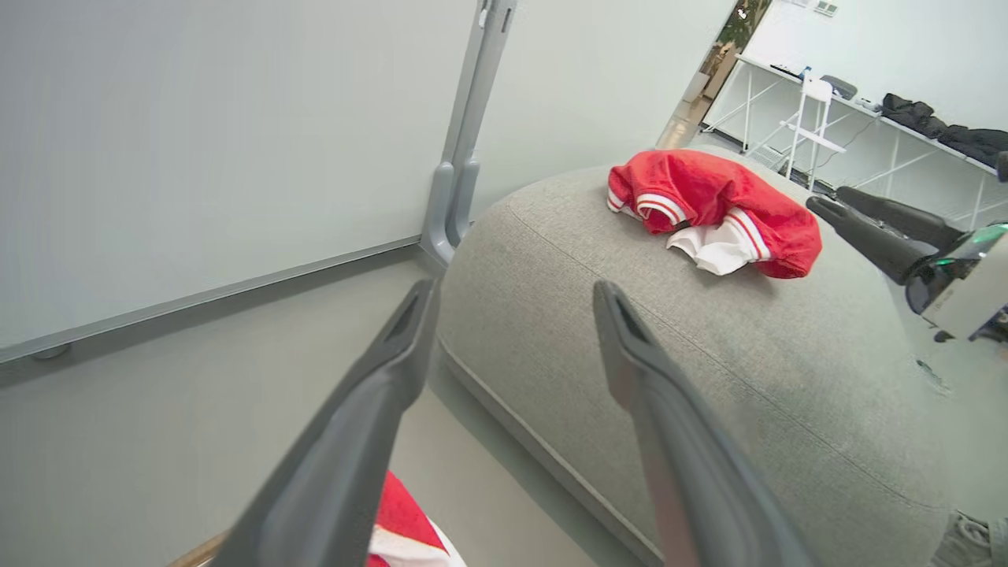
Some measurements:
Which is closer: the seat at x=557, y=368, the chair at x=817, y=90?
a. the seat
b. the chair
a
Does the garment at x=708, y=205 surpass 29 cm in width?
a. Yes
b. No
b
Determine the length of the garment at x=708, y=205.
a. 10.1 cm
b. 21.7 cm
b
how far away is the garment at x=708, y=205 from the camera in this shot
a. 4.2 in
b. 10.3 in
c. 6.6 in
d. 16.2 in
d
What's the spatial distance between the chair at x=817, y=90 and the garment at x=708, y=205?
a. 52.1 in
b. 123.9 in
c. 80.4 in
b
